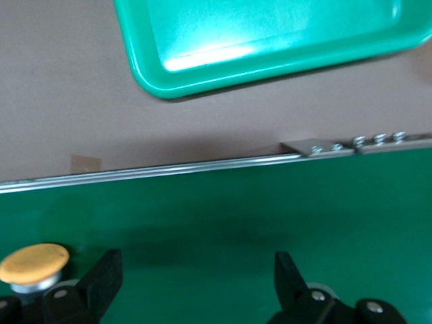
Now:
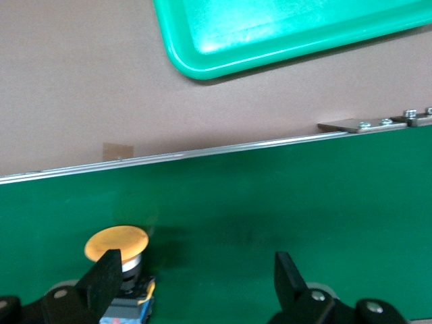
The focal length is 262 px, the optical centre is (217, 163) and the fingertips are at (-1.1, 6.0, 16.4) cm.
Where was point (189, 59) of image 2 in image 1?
[153, 77]
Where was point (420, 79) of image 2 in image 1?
[377, 104]
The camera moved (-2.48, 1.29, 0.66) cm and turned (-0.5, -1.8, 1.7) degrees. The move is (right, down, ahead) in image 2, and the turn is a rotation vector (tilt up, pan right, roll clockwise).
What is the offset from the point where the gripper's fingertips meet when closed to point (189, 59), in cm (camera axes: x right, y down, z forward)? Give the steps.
In image 1: (153, 77)
Lens distortion: small
With the camera's turn undone = (153, 77) rotated by (0.5, 1.8, -1.7) degrees = (159, 77)
Shift in x = 159 - 189 = -30 px
Pixels from centre = 159 - 217 = -58 px
Depth = (focal length * move right - pixels from centre * move ahead) / shift = (262 * (-2.48) - (-58) * 0.66) / (-30) = (-649.76 - (-38.28)) / (-30) = -611.48 / (-30) = 20.4 cm
Right of the camera = (x - centre x) * depth / focal length = (189 - 217) * 20.4 / 262 = -2.2 cm
Down from the camera = (y - centre y) * depth / focal length = (59 - 163) * 20.4 / 262 = -8.1 cm
From the fingertips = (right, down, depth) - fingertips = (-2.2, -8.1, 20.4) - (-1.1, 6.0, 16.4) = (-1.1, -14.1, 4.0) cm
Between the fingers? no
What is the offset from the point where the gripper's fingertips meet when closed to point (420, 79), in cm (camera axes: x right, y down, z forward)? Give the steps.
In image 1: (377, 104)
Lens distortion: small
With the camera's turn undone = (377, 104) rotated by (0.5, 1.8, -1.7) degrees = (387, 95)
Shift in x = 387 - 420 = -33 px
Pixels from centre = 387 - 217 = 170 px
Depth = (focal length * move right - pixels from centre * move ahead) / shift = (262 * (-2.48) - 170 * 0.66) / (-33) = (-649.76 - 112.2) / (-33) = -761.96 / (-33) = 23.1 cm
Right of the camera ≈ 18.1 cm
Down from the camera ≈ -7.5 cm
From the fingertips = (right, down, depth) - fingertips = (18.1, -7.5, 23.1) - (-1.1, 6.0, 16.4) = (19.2, -13.5, 6.7) cm
Between the fingers? no
